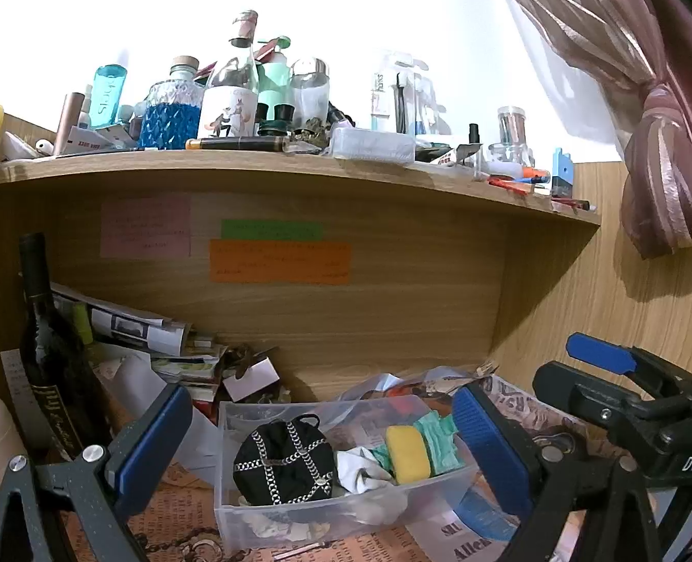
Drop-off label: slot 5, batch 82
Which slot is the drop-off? The drop-off is slot 5.
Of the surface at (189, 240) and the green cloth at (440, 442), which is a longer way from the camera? Between the green cloth at (440, 442) and the surface at (189, 240), the one that lies farther from the camera is the surface at (189, 240).
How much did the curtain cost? Can't tell from the photo
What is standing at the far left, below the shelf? A dark wine bottle
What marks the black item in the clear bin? It has crossing silver, chain-like bands over black fabric.
